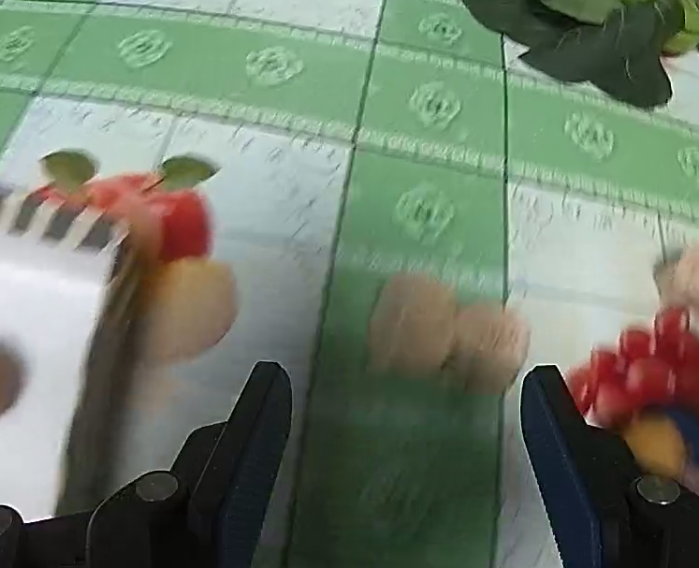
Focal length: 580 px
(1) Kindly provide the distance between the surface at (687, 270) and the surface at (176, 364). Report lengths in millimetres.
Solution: 175 mm
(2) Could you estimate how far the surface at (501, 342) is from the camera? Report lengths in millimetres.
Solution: 181 mm
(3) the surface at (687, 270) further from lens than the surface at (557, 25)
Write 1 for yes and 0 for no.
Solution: 0
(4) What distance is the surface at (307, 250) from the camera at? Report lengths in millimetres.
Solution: 188 mm
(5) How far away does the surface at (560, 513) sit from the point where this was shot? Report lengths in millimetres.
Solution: 85 mm
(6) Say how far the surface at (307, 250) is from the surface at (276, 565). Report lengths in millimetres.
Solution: 99 mm
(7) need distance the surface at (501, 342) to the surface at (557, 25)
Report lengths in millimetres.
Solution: 162 mm
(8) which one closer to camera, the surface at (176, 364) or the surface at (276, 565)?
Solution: The surface at (276, 565)
